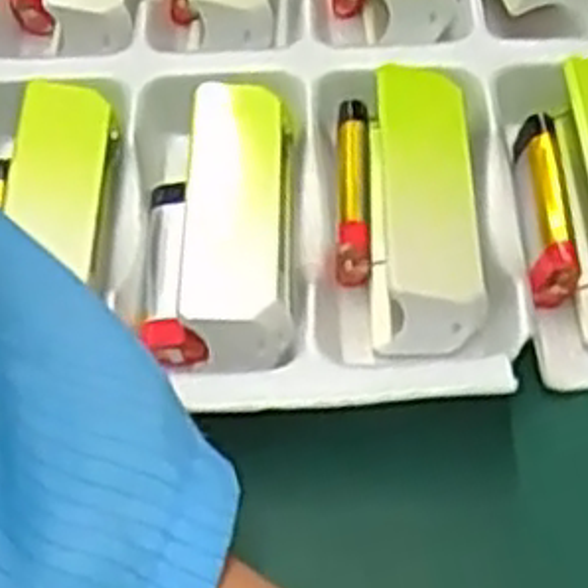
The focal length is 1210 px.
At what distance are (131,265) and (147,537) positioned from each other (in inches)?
4.68

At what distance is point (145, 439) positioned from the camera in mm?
232

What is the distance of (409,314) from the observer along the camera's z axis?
0.964 feet

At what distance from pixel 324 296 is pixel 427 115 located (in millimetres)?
57

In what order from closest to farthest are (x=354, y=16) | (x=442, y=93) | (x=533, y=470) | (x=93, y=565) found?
(x=93, y=565), (x=533, y=470), (x=442, y=93), (x=354, y=16)

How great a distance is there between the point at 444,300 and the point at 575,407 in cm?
4.2

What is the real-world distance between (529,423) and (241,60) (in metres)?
0.131

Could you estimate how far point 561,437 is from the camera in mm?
294

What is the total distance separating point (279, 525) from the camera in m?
0.284

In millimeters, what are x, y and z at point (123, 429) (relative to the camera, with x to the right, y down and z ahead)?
(-32, 25, 230)

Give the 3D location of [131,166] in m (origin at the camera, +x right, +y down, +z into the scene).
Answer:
(-0.046, -0.036, 0.336)

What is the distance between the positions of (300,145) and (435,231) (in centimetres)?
5.2

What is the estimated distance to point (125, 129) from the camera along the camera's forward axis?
0.338 metres

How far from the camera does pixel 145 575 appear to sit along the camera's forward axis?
0.207 metres

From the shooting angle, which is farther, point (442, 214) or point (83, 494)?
point (442, 214)

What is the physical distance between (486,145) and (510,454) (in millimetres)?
87

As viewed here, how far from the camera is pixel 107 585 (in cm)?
20.2

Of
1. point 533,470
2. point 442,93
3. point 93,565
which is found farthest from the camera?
point 442,93

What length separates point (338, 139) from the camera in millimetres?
336

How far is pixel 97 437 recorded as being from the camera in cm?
22.6

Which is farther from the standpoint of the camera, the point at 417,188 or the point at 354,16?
the point at 354,16

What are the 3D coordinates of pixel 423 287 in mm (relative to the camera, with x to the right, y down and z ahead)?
(31, -2, 288)
